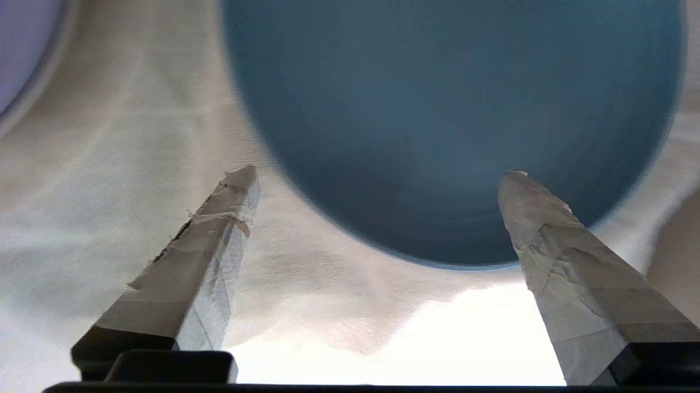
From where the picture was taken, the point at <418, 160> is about 0.179 meters away.
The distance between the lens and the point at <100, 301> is 0.170 meters.
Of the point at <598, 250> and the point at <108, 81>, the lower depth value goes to the point at <598, 250>.
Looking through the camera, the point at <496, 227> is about 0.179 meters away.
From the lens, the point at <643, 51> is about 0.175 meters away.
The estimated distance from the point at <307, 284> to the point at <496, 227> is 0.106 meters.
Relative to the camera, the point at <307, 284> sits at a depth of 0.201 meters.
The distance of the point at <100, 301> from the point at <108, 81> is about 0.104 meters.
